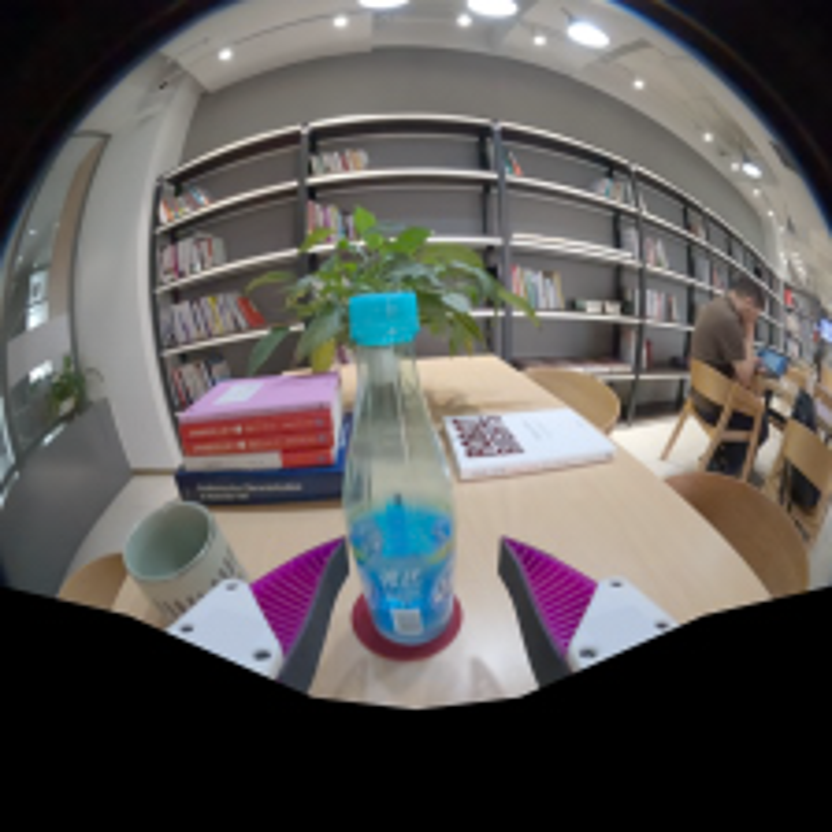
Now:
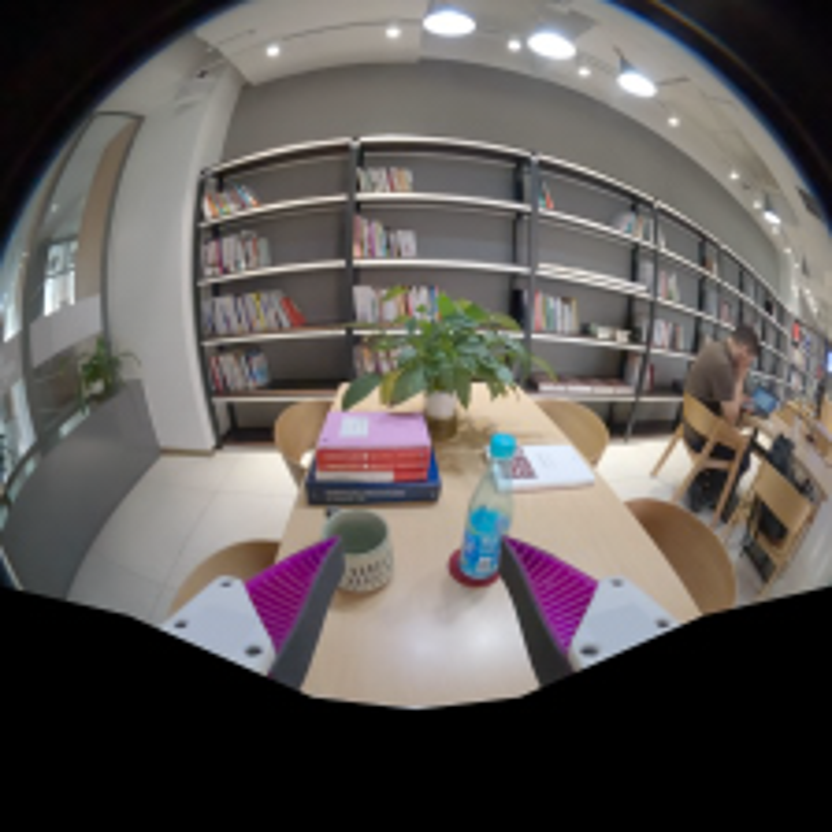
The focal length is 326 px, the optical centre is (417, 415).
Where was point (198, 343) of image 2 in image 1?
[158, 354]
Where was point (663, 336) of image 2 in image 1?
[656, 307]
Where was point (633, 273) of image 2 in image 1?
[616, 241]
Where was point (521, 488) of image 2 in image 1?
[501, 469]
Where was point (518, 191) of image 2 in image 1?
[483, 163]
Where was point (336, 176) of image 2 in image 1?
[289, 166]
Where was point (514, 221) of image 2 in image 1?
[482, 194]
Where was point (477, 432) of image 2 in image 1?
[438, 406]
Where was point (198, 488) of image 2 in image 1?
hidden
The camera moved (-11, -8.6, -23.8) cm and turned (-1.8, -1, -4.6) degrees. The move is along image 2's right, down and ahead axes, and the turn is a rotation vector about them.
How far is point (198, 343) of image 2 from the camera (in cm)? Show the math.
Match in image 1: (158, 354)
Lens distortion: too large to triangulate
Estimated depth ≈ 181.6 cm
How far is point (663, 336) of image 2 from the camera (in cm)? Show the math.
Match in image 1: (656, 307)
Lens distortion: too large to triangulate
Estimated depth ≈ 208.8 cm
